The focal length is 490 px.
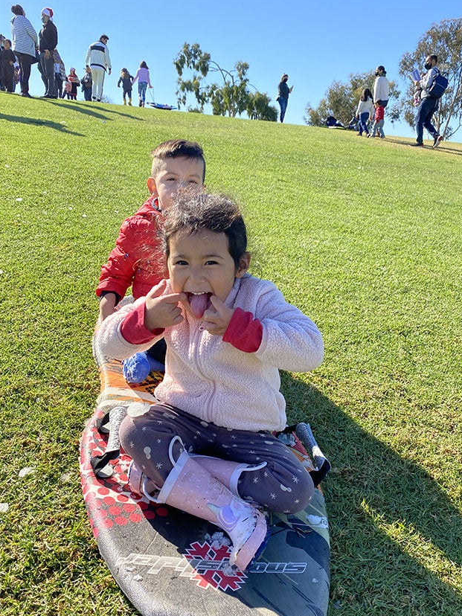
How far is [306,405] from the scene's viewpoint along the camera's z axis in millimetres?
3157

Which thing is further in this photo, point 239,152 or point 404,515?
point 239,152

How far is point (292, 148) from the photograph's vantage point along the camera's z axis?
12546 mm

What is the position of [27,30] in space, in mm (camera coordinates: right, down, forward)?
(-4701, -6392, 11559)

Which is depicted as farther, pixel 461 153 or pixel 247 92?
pixel 247 92

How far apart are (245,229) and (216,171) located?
280 inches

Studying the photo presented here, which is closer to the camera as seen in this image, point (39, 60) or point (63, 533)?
point (63, 533)

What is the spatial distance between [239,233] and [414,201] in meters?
7.47

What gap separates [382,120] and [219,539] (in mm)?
18518

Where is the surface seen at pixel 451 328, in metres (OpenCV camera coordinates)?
(1.88, 0.18, 4.28)

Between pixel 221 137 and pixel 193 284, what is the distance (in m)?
11.5

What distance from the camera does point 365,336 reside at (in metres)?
4.01

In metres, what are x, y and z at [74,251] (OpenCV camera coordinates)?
(-1.53, -0.55, 4.81)

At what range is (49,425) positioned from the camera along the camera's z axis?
2650 mm

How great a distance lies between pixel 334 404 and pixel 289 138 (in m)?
12.3

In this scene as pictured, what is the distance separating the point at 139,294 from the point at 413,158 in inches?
478

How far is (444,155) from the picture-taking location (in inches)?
596

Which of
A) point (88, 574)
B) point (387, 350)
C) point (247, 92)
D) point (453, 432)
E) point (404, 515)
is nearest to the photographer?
point (88, 574)

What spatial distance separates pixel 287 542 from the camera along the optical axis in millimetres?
2041

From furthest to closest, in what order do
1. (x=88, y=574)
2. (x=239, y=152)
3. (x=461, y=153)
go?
(x=461, y=153) → (x=239, y=152) → (x=88, y=574)

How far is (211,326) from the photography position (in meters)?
2.00

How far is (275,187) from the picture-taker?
8490mm

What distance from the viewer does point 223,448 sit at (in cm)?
224
